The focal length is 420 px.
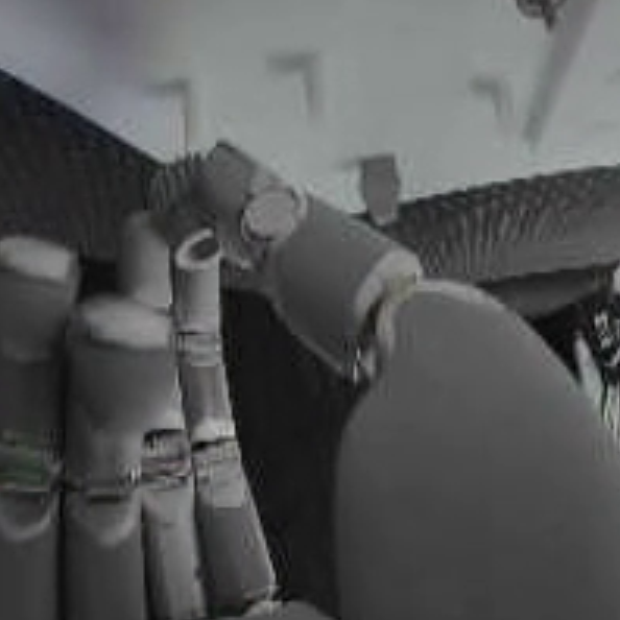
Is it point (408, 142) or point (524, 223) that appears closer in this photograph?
point (408, 142)

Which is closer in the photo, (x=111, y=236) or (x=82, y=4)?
(x=82, y=4)

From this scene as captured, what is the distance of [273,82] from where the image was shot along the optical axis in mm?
136

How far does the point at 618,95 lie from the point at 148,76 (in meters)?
0.17

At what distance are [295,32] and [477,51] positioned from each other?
61mm

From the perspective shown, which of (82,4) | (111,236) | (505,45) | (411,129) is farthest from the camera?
(111,236)

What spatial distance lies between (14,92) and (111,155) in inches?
2.13

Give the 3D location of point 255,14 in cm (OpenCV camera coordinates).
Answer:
(-1.4, -6.5, 10.6)

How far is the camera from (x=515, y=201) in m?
0.29

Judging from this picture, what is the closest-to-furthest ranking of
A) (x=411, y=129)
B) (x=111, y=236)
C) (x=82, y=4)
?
1. (x=82, y=4)
2. (x=411, y=129)
3. (x=111, y=236)

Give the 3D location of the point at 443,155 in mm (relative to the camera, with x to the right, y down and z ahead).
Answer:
(66, -62, 201)

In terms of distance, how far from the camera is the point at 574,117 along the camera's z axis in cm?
15.9

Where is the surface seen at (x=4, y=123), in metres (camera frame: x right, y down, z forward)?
(-0.110, -0.058, 0.126)

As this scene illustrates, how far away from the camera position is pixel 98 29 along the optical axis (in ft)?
0.32

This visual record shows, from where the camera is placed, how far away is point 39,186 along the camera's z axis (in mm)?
174

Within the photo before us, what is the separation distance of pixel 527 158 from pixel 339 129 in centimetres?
11.0

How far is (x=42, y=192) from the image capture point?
179mm

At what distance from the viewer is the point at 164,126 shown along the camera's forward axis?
5.87 inches

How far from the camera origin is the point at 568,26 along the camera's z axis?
0.11m

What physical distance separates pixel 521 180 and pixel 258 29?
0.20m

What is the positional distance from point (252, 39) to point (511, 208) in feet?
0.82

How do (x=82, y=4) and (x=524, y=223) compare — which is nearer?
(x=82, y=4)

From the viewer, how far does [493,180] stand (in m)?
0.23
